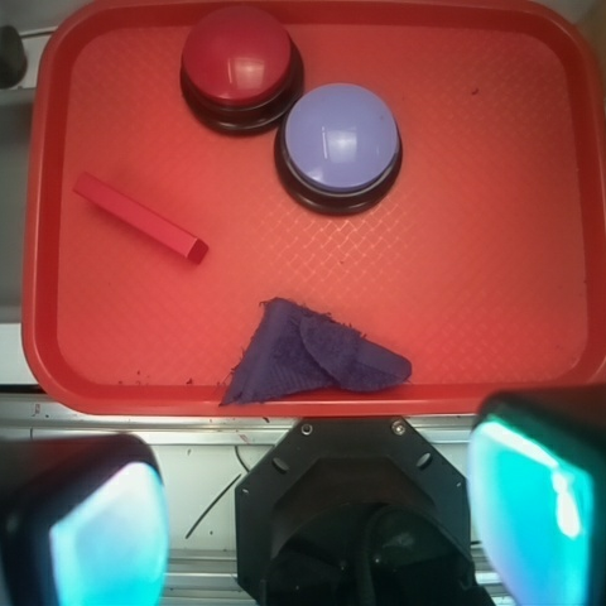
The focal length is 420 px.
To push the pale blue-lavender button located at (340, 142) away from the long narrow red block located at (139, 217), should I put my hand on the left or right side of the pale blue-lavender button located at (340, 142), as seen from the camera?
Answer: left
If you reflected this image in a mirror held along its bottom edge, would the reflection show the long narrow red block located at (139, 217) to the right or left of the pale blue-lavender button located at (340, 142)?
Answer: left
